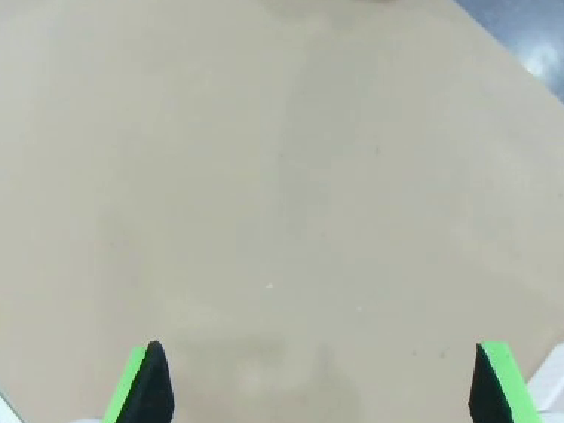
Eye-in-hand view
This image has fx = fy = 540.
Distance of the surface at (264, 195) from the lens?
Looks like 46.6 centimeters.
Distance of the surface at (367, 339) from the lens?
Estimated at 44.0 centimeters.
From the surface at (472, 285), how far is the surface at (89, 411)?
About 34.7 centimeters, straight-line.
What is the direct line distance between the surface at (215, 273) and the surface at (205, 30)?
They're about 23.7 centimeters apart.
